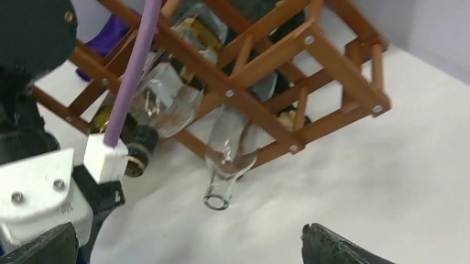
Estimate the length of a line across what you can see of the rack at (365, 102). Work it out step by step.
Real size ≈ 20.0 cm
Edge pixels: (202, 79), (357, 8)
Apparent size = √((357 − 202)² + (79 − 8)²) = 170 px
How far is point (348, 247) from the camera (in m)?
0.113
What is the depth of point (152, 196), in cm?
55.5
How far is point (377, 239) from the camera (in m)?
0.479
